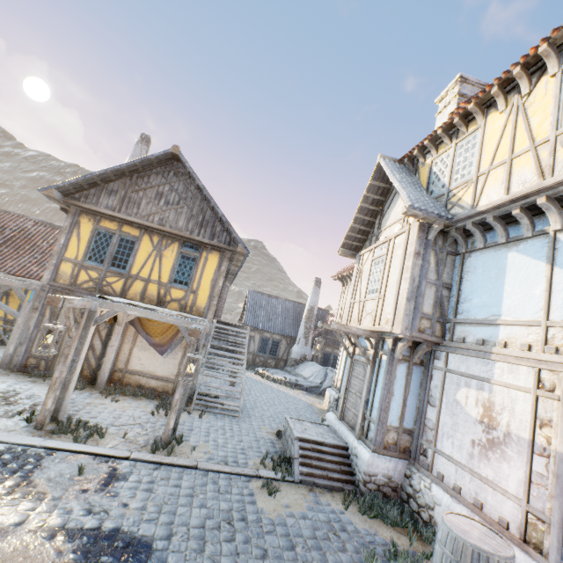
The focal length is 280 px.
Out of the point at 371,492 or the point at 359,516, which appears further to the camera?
the point at 371,492

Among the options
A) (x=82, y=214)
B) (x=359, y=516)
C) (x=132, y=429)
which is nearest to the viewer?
(x=359, y=516)

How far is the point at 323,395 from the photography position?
17375 millimetres

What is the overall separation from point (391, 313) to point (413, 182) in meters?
4.21

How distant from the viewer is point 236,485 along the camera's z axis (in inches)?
236

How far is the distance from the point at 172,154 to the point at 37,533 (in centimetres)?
1050

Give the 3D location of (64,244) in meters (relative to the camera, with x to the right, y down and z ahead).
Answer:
(-7.69, -1.33, 9.98)

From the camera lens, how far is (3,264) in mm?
12047

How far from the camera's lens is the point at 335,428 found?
29.2 feet

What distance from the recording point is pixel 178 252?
10.8 m

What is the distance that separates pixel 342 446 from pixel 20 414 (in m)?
8.03

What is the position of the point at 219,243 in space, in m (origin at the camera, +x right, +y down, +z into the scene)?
(-2.41, -1.49, 10.95)

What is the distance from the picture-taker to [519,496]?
4688 mm

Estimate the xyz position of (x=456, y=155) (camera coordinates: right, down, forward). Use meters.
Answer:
(4.71, -3.39, 7.56)

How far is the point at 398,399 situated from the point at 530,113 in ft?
22.9

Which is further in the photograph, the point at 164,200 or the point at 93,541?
the point at 164,200

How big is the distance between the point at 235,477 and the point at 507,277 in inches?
288

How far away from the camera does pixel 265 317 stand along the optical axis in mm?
23047

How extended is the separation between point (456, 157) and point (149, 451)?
10.6 meters

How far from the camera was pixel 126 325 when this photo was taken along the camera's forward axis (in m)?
10.2

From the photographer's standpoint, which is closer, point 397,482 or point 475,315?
point 475,315

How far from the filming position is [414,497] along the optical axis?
6.38 meters

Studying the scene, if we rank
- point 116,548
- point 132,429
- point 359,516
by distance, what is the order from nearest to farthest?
point 116,548, point 359,516, point 132,429
